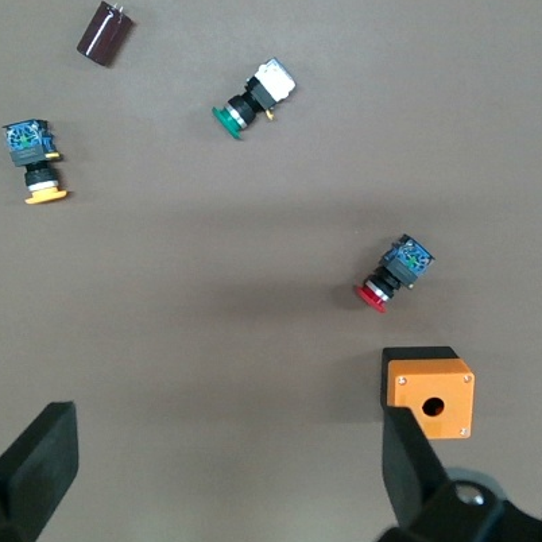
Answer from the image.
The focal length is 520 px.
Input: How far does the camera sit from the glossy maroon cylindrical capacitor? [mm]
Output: 474
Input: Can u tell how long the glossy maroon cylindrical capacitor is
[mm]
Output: 51
